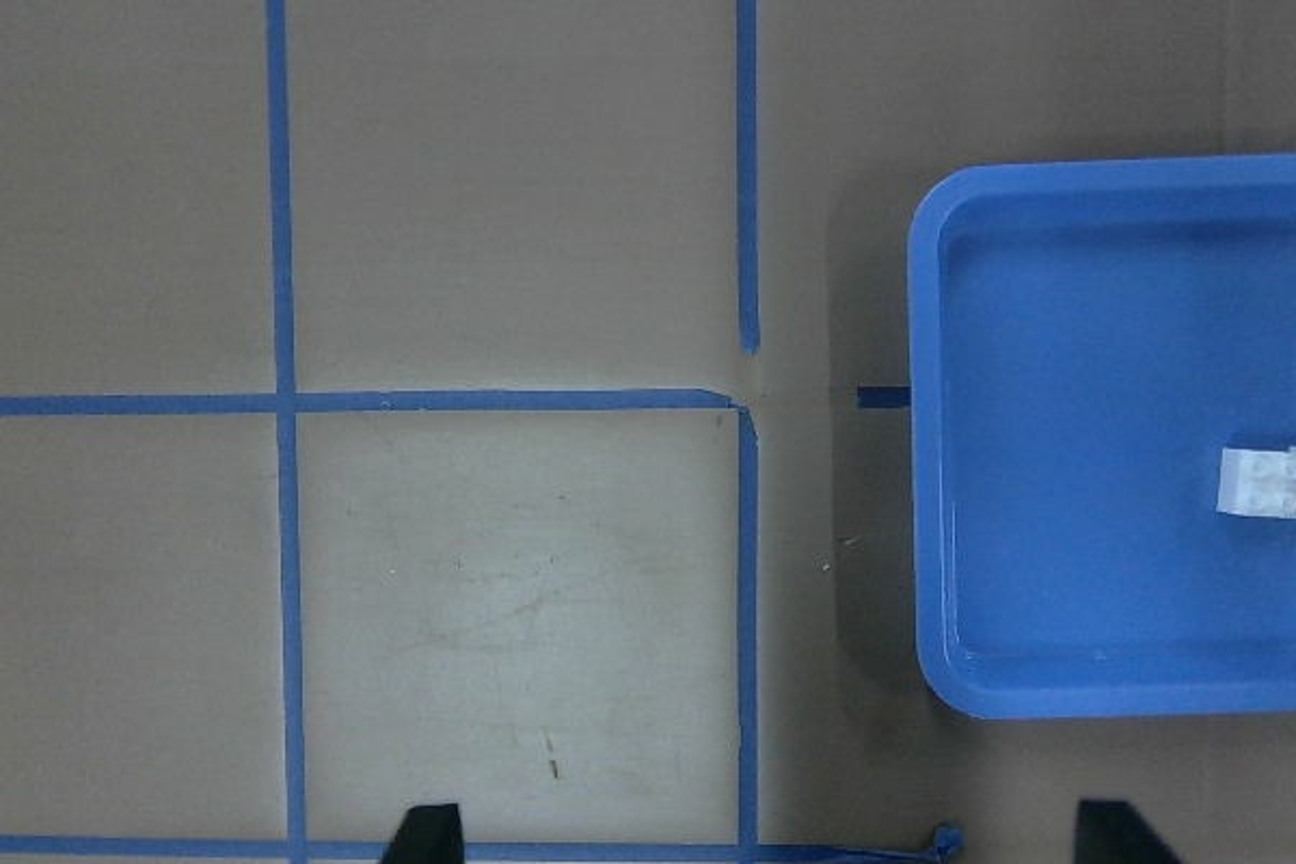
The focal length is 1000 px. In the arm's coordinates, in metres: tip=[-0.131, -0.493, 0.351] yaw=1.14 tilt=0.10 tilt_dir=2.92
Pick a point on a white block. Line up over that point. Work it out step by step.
White block: at (1260, 482)
Spot straight below the gripper: (742, 553)
Offset right in the image ≈ 0.253 m
Offset up in the image ≈ 0.034 m
Image right, in the arm's axes = (cos(yaw), sin(yaw)) = (cos(1.14), sin(1.14)) = (0.418, 0.909)
Image up, in the arm's axes = (-sin(yaw), cos(yaw)) = (-0.909, 0.418)
Move = offset right × image right + offset up × image up = 0.253 × (0.418, 0.909) + 0.034 × (-0.909, 0.418) = (0.075, 0.244) m
Target = tip + move = (-0.131, -0.493) + (0.075, 0.244) = (-0.056, -0.249) m
Distance to move = √(0.075² + 0.244²) = 0.255 m
Lined up to begin with (within 0.02 m)? 0.255 ≥ 0.02, so no
